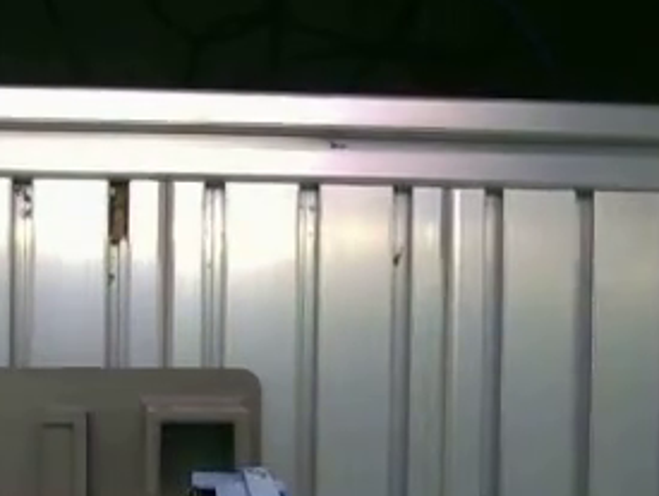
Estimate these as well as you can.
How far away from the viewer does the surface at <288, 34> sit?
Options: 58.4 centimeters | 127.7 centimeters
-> 127.7 centimeters
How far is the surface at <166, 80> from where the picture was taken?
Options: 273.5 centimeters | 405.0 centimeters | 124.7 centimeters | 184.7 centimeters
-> 124.7 centimeters
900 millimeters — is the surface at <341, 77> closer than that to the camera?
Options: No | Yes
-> No
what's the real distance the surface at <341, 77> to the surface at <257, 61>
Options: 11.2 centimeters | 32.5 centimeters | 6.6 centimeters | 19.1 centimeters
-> 11.2 centimeters
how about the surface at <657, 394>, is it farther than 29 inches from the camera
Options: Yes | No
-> No
